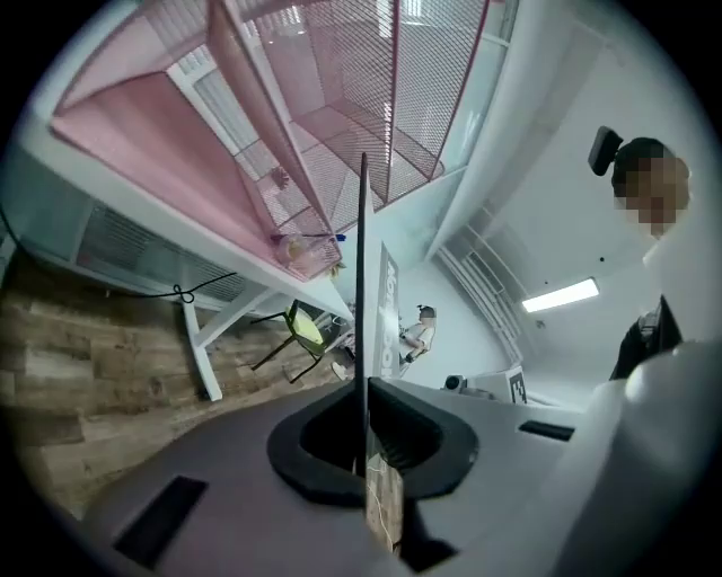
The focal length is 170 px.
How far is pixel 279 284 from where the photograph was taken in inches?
7.36

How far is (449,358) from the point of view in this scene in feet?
9.002

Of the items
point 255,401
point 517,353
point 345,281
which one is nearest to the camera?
point 255,401

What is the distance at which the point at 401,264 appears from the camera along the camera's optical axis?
8.567 feet

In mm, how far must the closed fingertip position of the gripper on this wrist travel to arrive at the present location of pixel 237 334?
1252

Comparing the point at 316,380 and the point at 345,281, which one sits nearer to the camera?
the point at 316,380

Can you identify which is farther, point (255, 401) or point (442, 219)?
point (442, 219)

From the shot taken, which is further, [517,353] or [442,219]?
[517,353]

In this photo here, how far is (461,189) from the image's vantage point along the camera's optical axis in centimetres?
151.9

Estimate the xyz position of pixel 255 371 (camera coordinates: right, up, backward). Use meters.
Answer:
(-0.698, -0.529, -0.945)

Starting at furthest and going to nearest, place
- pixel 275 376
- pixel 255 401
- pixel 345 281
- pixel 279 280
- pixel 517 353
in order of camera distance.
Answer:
1. pixel 517 353
2. pixel 345 281
3. pixel 275 376
4. pixel 255 401
5. pixel 279 280

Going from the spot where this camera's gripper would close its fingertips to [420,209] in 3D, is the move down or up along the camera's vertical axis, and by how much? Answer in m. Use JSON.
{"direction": "up", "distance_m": 0.827}

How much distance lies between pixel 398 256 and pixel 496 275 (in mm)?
1867

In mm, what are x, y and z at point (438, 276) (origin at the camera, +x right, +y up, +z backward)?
(1473, 272, -3153)

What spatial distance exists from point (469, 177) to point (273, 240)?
6.568 feet

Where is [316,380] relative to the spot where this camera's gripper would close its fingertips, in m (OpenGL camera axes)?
(-0.469, -0.846, -1.448)

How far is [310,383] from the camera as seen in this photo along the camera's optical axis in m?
1.434

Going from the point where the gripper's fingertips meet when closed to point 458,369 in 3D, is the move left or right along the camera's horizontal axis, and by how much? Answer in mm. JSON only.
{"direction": "right", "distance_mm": 1722}

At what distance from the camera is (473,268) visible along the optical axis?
2.714 m

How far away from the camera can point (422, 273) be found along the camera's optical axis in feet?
10.429

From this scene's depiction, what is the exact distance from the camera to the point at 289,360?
136.5cm

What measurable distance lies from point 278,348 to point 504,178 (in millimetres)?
3137

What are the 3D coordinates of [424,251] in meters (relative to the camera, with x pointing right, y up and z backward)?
(1.064, 0.666, -2.786)

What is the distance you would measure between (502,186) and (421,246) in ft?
4.824

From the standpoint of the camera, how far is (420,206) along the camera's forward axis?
1447 mm

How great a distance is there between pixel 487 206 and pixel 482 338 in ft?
7.629

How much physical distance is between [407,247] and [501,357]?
112.14 inches
